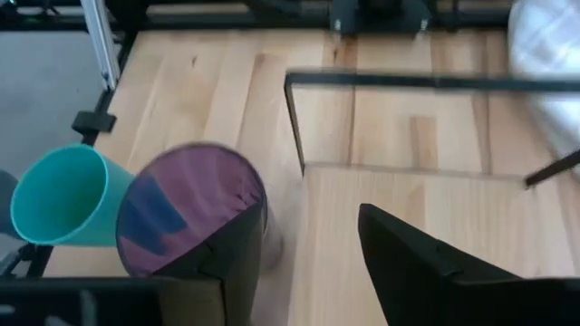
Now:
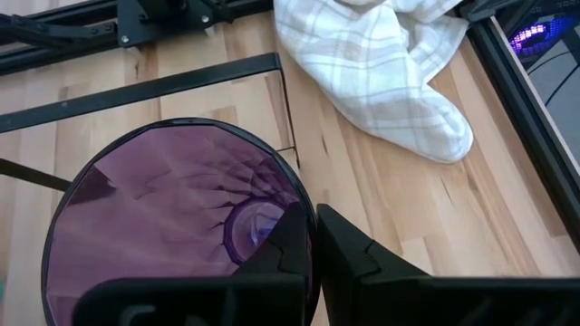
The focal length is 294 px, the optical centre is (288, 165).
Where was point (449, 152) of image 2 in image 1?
out of view
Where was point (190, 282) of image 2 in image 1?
on the gripper
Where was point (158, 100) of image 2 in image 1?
[353, 91]
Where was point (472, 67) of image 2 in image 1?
out of view
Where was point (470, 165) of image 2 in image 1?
out of view
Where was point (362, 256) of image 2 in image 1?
on the gripper
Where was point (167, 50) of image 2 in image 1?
[368, 44]
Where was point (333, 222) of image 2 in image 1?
on the gripper
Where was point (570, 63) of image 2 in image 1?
out of view
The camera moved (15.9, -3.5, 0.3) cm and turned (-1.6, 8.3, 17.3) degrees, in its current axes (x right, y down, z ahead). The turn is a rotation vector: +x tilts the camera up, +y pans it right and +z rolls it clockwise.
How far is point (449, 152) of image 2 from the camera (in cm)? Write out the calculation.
Match in image 1: out of view, so can't triangulate
Depth by eye ≈ 28.7 cm
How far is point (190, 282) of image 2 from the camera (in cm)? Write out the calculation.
Match in image 1: it moves with the camera, so can't triangulate
Depth by eye ≈ 3.5 cm
